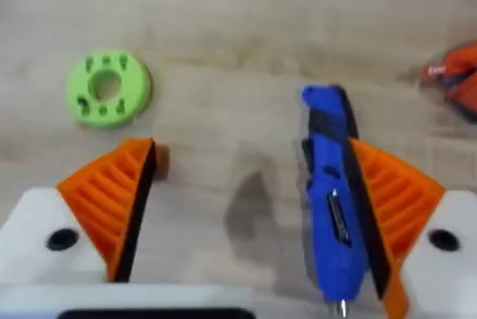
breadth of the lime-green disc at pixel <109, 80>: 9 cm.
